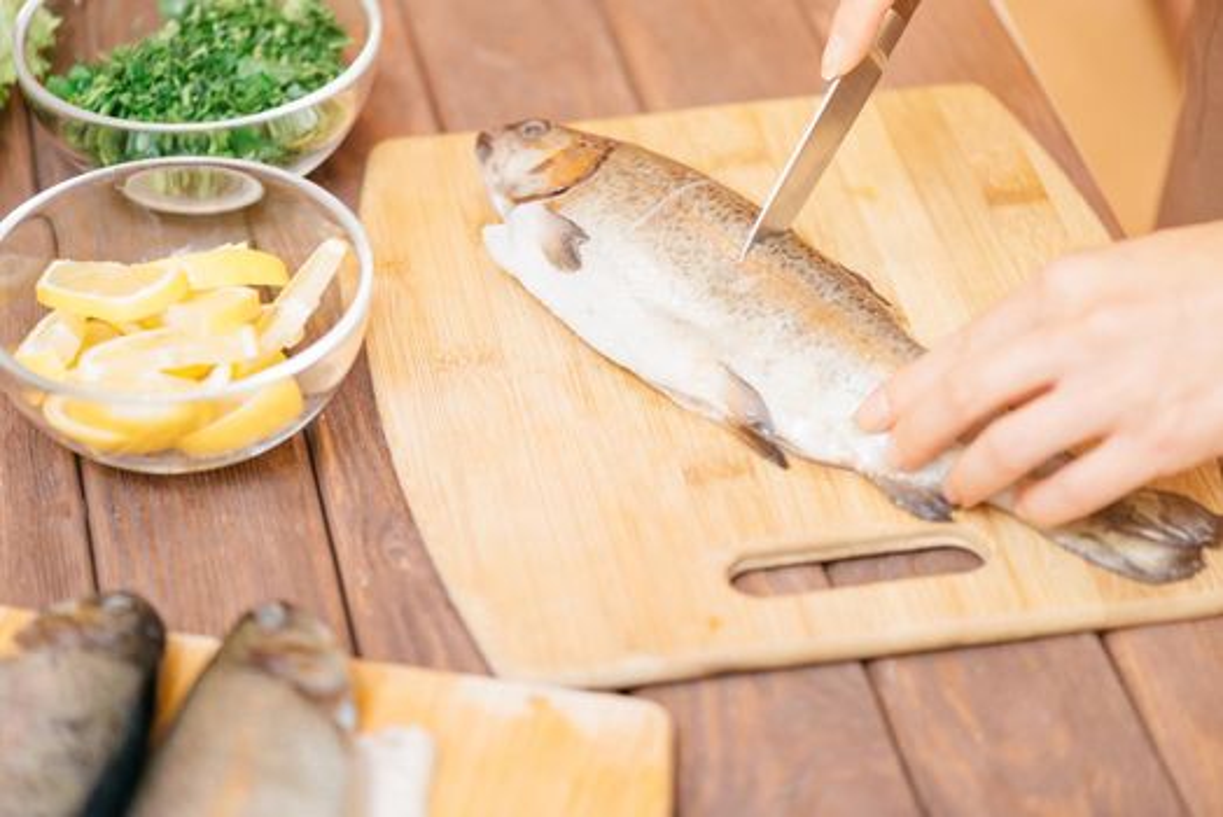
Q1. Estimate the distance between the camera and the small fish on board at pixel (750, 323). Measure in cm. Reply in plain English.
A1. It's roughly 97.9 cm from the lens.

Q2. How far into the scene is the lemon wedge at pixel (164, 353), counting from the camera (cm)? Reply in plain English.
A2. That's 94.0 cm.

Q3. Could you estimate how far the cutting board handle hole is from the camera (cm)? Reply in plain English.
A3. Maybe 94.4 cm.

